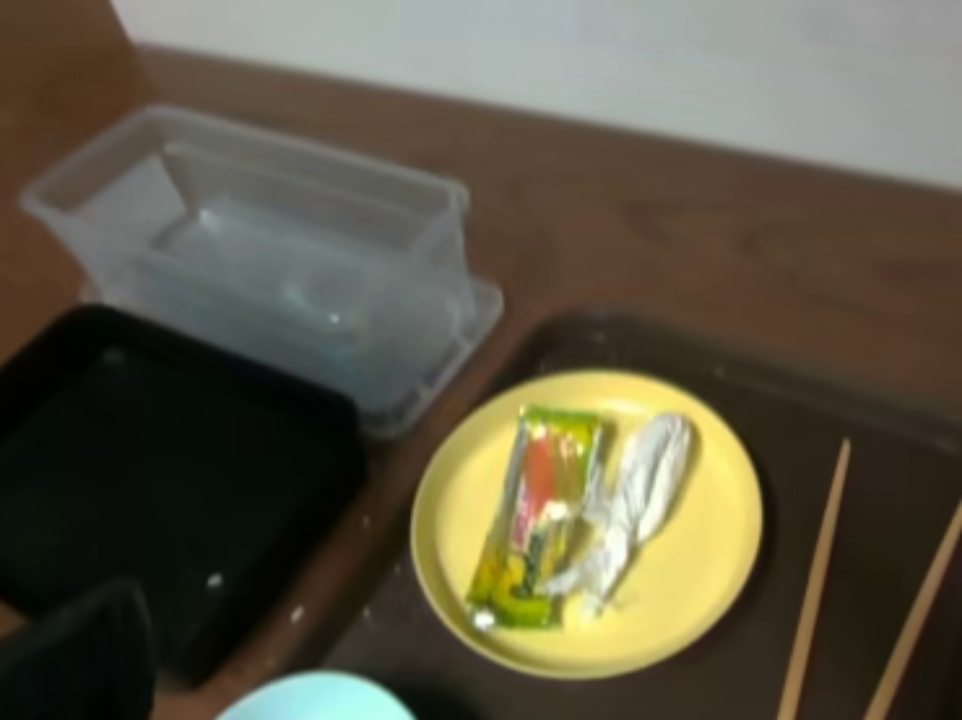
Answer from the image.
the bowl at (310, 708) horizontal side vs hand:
left
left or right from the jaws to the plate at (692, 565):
right
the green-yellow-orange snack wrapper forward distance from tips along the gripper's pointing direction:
32.7 cm
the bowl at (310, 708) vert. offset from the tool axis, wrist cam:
down: 23.8 cm
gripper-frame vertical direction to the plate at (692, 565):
down
